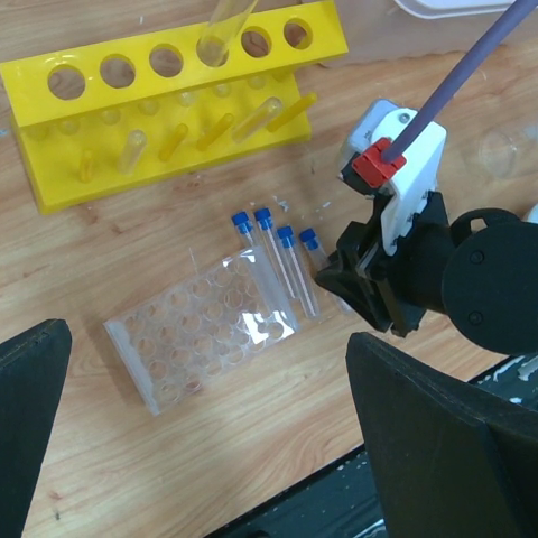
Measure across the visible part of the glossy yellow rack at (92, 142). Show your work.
Physical span ≈ 23.1 cm
Edges: (17, 140), (293, 70)
Span in the image = √((293 - 17)² + (140 - 70)²) = 285 px
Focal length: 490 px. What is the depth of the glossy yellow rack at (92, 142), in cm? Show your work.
Depth = focal length × physical span / span in the image = 490 × 23.1 / 285 = 39.7 cm
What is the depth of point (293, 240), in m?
0.413
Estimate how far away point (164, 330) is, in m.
0.381
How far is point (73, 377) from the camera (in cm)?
36.9
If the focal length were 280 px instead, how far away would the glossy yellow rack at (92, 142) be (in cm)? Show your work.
Depth = focal length × physical span / span in the image = 280 × 23.1 / 285 = 22.7 cm
